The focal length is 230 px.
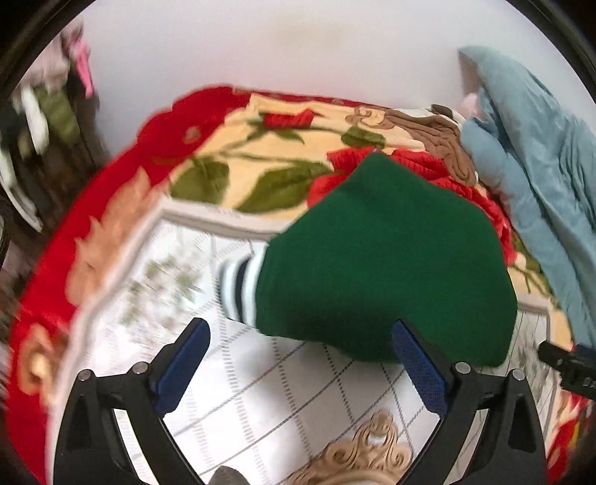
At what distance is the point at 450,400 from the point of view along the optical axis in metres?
0.054

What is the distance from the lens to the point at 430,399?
6.7 cm

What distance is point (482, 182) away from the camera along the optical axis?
1.561 ft

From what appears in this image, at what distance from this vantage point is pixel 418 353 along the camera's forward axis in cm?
8.2
